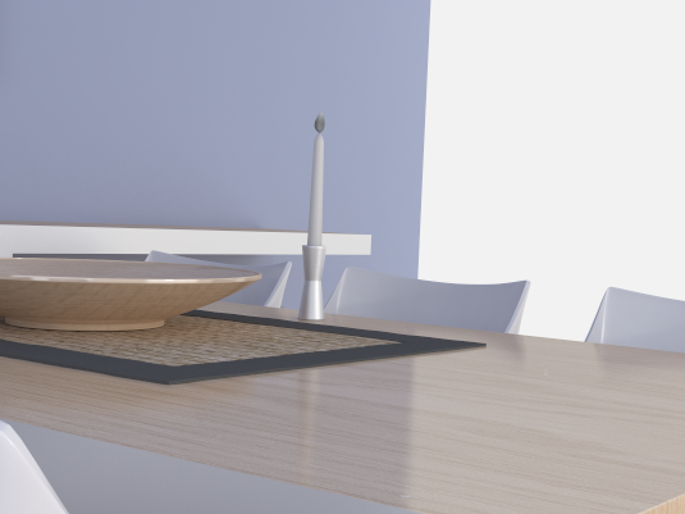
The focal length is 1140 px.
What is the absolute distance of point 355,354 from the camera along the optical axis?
142 centimetres

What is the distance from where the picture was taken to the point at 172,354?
138cm

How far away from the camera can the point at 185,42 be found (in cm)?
349

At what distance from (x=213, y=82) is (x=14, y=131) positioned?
72cm

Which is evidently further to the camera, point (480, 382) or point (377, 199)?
point (377, 199)

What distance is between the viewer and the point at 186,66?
350cm

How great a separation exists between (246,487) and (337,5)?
340 cm

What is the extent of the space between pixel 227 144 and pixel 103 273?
1.79 m

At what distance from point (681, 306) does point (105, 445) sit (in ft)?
4.22

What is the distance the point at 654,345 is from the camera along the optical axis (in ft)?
6.27

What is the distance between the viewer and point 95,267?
191cm

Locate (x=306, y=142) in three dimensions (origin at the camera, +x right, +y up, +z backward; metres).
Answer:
(-0.12, 0.39, -3.93)

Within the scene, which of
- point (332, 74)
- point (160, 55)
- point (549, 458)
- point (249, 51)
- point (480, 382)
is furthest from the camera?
point (332, 74)

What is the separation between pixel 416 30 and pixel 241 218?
1169mm

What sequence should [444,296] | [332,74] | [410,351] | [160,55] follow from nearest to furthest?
[410,351]
[444,296]
[160,55]
[332,74]

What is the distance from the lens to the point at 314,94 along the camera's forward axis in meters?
3.94

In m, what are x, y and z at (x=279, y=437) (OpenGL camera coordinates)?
(-0.05, -0.14, -0.90)

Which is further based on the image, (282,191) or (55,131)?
(282,191)

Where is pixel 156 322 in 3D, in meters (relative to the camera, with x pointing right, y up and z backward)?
(-0.26, -0.09, -1.66)

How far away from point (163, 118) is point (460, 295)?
1522 mm

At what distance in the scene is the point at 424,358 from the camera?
56.7 inches

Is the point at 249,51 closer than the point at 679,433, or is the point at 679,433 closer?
the point at 679,433

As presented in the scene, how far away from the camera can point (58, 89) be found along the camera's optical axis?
3157 mm
